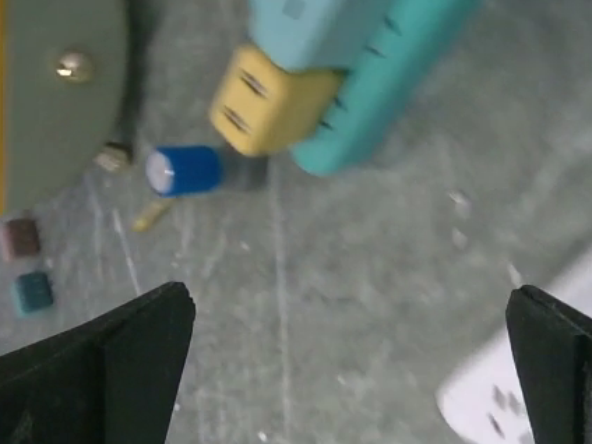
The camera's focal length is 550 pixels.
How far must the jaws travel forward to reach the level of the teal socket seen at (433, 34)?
4.8 inches.
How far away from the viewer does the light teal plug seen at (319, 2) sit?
7.4 inches.
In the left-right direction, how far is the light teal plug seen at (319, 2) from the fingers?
Left 0.6 inches.
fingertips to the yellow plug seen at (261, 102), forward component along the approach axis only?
3.5 inches.
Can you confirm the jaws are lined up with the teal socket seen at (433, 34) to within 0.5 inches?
Nope.
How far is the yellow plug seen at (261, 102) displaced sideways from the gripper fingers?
Left 1.5 inches.
